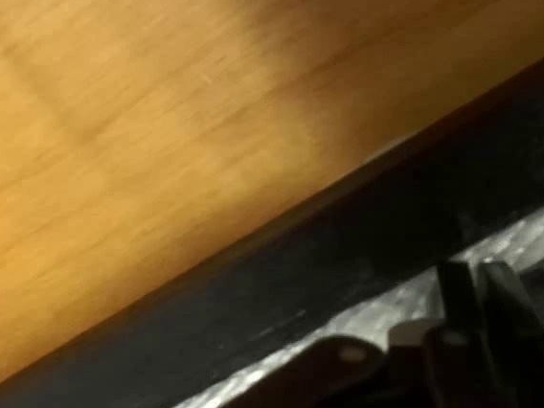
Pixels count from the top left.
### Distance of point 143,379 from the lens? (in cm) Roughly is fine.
Somewhere near 19 cm.

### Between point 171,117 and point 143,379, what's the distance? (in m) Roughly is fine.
0.08 m

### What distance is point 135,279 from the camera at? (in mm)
It's about 243 mm away.

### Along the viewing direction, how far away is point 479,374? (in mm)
Roughly 111 mm from the viewpoint.

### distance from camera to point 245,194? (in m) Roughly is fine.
Close to 0.22 m.

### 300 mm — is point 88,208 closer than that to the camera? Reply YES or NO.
YES.

